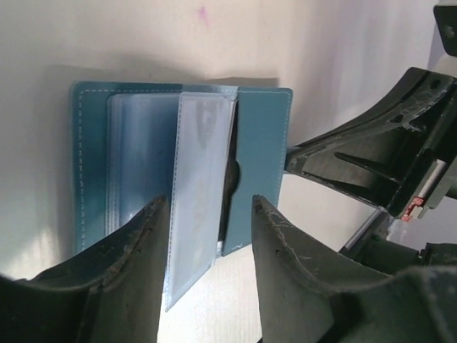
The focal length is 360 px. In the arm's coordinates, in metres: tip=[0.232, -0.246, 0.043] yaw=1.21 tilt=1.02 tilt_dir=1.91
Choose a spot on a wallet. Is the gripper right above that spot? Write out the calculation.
Wallet: pixel (180, 142)
Spot straight below the gripper: (177, 191)
Gap right in the image ≈ 0.001 m
Gap up in the image ≈ 0.023 m
Image right, in the arm's axes = (cos(yaw), sin(yaw)) = (cos(1.21), sin(1.21)) = (0.353, 0.936)
Image up, in the arm's axes = (-sin(yaw), cos(yaw)) = (-0.936, 0.353)
Move = gap right · image right + gap up · image up = 0.001 · (0.353, 0.936) + 0.023 · (-0.936, 0.353) = (-0.021, 0.009) m
New position = tip + move = (0.232, -0.246) + (-0.021, 0.009) = (0.211, -0.237) m
Distance to move = √((-0.021)² + 0.009²) = 0.023 m
Lined up (within 0.02 m)? 0.023 ≥ 0.02, so no
